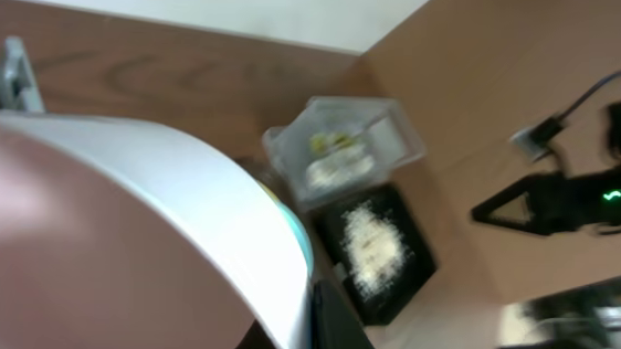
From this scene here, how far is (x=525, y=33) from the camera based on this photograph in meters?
0.83

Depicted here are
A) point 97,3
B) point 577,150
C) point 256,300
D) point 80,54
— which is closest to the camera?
point 256,300

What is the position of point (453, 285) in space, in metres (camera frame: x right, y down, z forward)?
(0.312, 0.242, 0.787)

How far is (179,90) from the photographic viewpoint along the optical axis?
1.585 ft

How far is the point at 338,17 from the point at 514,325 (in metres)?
0.88

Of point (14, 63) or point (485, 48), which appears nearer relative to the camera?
point (14, 63)

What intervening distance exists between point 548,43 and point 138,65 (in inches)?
33.65

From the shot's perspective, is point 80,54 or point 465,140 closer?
point 80,54

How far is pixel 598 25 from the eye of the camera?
755mm

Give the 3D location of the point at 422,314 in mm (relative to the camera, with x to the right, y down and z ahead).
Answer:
(201, 251, 648)

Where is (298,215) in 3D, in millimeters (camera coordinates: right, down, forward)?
(-17, 60, 521)

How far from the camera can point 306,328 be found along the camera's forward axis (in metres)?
0.07

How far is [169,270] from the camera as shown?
12.5cm

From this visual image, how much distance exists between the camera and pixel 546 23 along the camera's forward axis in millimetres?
802

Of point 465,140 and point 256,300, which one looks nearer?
point 256,300

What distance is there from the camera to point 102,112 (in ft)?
1.28

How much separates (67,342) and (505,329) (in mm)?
985

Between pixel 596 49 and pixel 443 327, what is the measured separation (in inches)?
26.51

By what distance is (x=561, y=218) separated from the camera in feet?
1.22

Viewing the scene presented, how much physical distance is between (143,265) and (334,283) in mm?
402

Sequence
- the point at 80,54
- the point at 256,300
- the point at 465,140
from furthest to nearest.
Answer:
1. the point at 465,140
2. the point at 80,54
3. the point at 256,300

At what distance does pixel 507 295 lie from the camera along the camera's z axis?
3.131 ft

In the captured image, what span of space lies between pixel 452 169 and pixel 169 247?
0.96m
